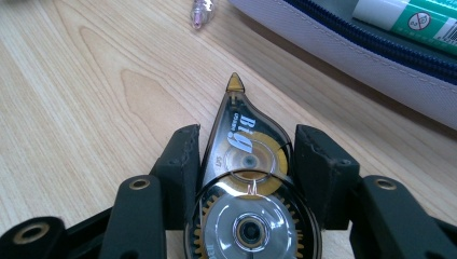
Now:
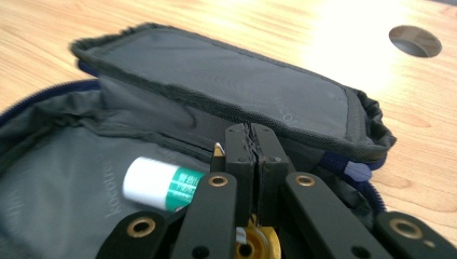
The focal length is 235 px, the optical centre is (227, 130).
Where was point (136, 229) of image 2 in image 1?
on the gripper
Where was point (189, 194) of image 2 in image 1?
[438, 0]
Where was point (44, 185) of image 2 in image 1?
out of view
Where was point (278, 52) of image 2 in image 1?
out of view
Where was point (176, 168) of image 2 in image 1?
out of view
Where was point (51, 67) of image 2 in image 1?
out of view
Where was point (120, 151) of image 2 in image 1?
out of view
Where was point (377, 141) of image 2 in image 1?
out of view
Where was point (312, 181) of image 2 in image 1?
on the gripper
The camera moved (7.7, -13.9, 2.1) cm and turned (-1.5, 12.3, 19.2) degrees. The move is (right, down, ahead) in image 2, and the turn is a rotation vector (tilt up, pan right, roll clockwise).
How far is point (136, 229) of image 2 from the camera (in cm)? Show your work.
Same point in image 1: it moves with the camera, so can't triangulate
Depth by eye ≈ 5.7 cm
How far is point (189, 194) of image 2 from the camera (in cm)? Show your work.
Same point in image 1: (438, 0)
Lens distortion: small
Corrected for the turn = (438, 0) rotated by (1.5, -12.3, -19.2) degrees = (318, -38)
Shift in y = -38 - 194 = -232 px
Pixels from centre = -38 - 130 = -168 px
Depth = (focal length * move down - pixels from centre * move ahead) / shift = (235 * (-13.9) - (-168) * 2.1) / (-232) = (-3266.5 - (-352.8)) / (-232) = -2913.7 / (-232) = 12.6 cm
